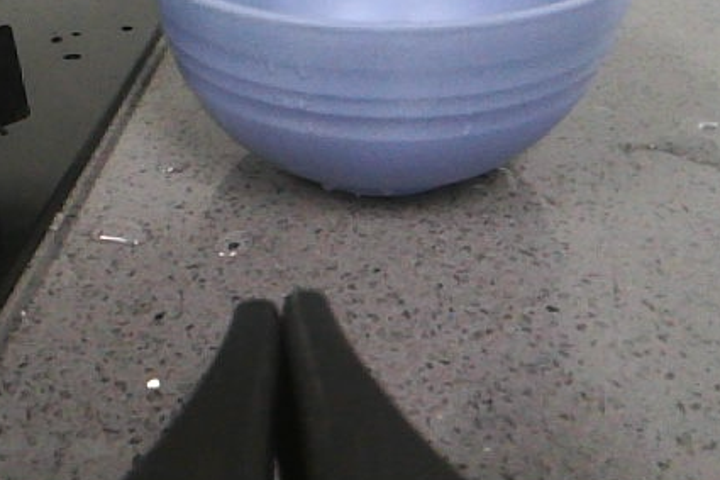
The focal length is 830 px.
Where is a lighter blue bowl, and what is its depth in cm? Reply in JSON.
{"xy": [397, 31], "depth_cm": 18.8}
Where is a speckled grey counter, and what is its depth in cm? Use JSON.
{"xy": [585, 304], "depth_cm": 21.8}
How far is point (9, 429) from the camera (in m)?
0.19
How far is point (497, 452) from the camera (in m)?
0.18
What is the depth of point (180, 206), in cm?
26.4
